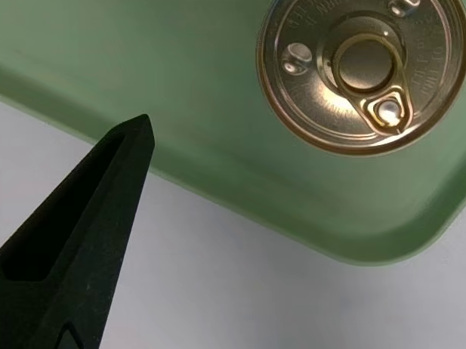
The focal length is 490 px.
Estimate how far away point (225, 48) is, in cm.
18.7
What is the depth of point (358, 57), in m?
0.155
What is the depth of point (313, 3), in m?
0.147
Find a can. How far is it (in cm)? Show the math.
Position in the image: (363, 35)
Endpoints: (271, 3), (456, 96)
Size in the image = √((456 − 271)² + (96 − 3)²) = 207 px
Physical size ≈ 6.5 cm
Distance from the camera = focal length × physical size ÷ size in the image = 490 × 6.5 ÷ 207 = 15.4 cm
